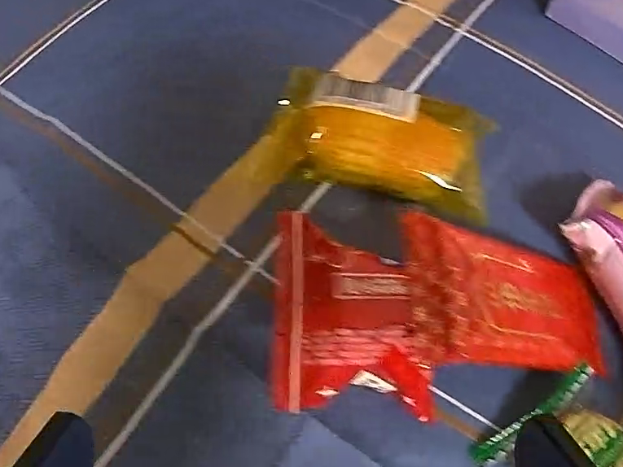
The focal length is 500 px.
direct distance the yellow cake packet at (368, 135)–the red packet at (490, 300) - 3.6 in
the yellow cake packet at (368, 135) z-depth - 8.6 in
length estimate for the yellow cake packet at (368, 135) - 3.9 in
